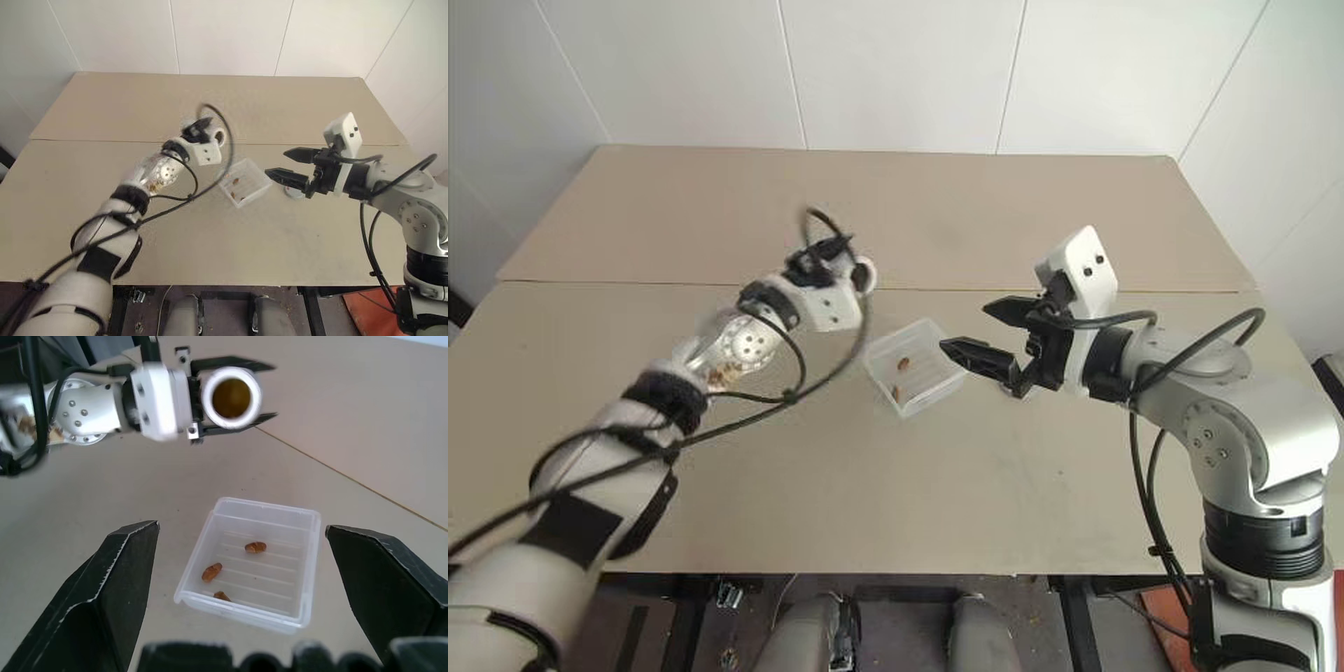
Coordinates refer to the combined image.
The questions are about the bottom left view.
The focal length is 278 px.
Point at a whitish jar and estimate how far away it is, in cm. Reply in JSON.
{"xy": [231, 398], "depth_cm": 21.3}
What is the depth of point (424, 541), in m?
0.277
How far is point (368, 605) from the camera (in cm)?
7.8
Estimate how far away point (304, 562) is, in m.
0.274
